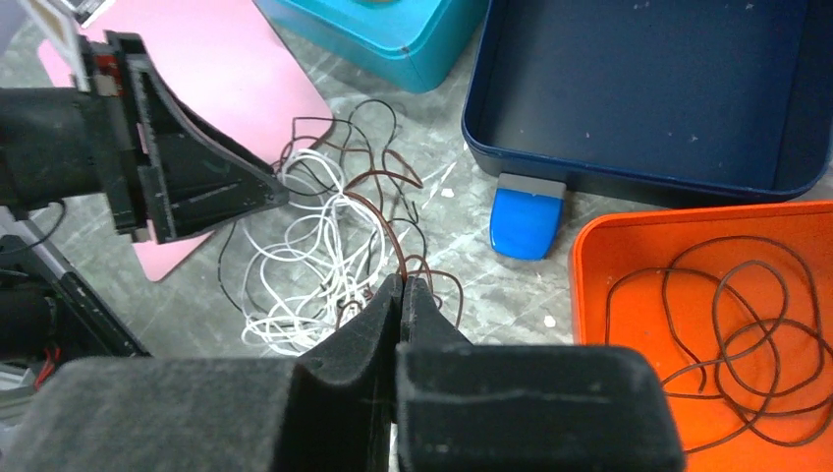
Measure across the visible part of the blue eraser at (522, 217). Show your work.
Real size ≈ 4.2 cm
Edges: (491, 212), (558, 223)
Apparent size = √((558 - 491)² + (223 - 212)²) = 68 px
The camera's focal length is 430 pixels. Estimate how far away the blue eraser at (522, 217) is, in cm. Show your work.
Distance = focal length · real size / apparent size = 430 · 4.2 / 68 = 26.6 cm
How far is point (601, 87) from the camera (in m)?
0.287
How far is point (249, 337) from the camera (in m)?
0.336
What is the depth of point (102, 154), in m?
0.208
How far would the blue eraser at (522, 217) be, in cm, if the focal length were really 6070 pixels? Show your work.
Distance = focal length · real size / apparent size = 6070 · 4.2 / 68 = 374.9 cm
